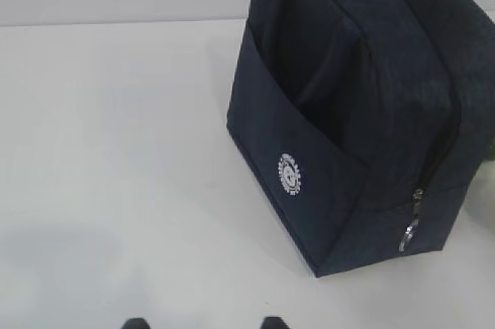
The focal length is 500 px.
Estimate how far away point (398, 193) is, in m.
0.342
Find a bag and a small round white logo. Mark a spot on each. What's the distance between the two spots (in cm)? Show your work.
Bag: pixel (370, 103), depth ≈ 30.4 cm
Small round white logo: pixel (289, 171), depth ≈ 40.0 cm
Offset across the image ≈ 4.3 cm
Depth offset = 40.0 - 30.4 = 9.6 cm
Total distance = √(offset across the image² + depth offset²) = √(4.3² + 9.6²) = 10.5 cm
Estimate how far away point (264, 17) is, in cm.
38.4
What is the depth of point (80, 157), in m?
0.497
